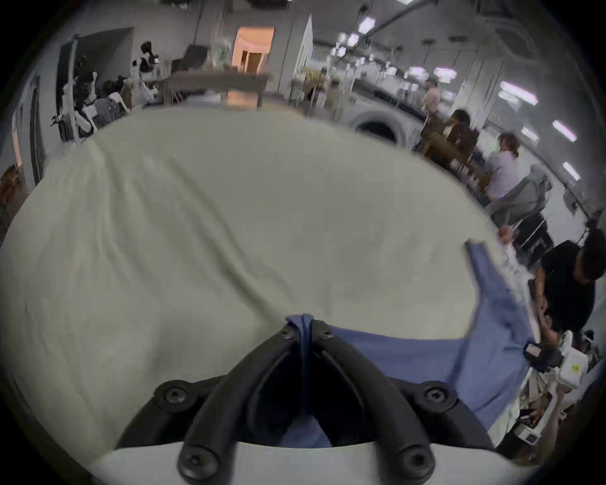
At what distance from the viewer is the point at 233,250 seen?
16.5 centimetres

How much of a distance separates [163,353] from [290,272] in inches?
5.26

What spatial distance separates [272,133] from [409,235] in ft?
1.32

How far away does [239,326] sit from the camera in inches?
4.93

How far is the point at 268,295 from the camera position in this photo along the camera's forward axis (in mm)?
148

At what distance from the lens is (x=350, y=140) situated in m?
0.58

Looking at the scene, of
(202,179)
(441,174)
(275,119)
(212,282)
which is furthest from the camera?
(441,174)

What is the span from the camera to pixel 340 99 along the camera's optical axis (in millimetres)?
927

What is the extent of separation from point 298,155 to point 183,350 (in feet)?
1.21

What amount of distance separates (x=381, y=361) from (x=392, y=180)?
42.3 centimetres

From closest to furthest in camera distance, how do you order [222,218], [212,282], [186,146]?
[212,282] < [222,218] < [186,146]

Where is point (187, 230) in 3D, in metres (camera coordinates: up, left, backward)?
(0.013, 0.122, -0.163)

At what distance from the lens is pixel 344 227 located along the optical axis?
0.23 metres

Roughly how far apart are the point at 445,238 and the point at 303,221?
1.027 ft

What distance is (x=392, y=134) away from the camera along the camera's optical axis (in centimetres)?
101.5

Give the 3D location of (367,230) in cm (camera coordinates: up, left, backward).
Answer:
(1.8, -9.0, -24.1)

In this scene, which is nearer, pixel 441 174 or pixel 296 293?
pixel 296 293

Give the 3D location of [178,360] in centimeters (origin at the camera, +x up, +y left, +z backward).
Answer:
(-8.7, 9.3, -9.4)

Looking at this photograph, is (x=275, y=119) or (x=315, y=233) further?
(x=275, y=119)

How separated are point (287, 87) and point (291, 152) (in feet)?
19.21

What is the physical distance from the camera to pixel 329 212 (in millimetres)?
242

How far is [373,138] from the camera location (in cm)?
76.4

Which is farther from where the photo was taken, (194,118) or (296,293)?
(194,118)
